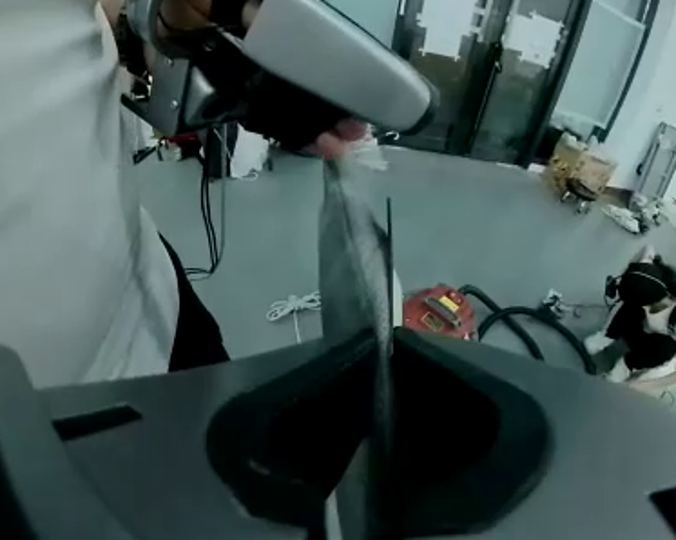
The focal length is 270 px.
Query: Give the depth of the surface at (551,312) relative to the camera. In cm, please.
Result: 125 centimetres.
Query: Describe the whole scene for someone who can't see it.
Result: A black gripper in the foreground holds a thin, greyish, flexible item that stretches up towards a hand beside a grey and black device. Someone in a light-coloured top stands on the left. Behind them is a grey floor with a red machine, cords and a cardboard box, and glass doors with papers on them.
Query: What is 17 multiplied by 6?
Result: 17 multiplied by 6 is 102.
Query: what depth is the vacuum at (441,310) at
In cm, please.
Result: 83 centimetres.
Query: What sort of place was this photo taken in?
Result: It was taken in an indoor room with a smooth grey floor and dark-framed glass doors.
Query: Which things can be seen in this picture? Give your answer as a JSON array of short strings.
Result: ["black gripper jaws", "thin grey flexible item held in the jaws", "person in a light-coloured top", "grey and black device", "red machine with a black hose", "white coiled cord", "black cables", "cardboard box", "glass doors", "papers on the doors", "grey floor"]
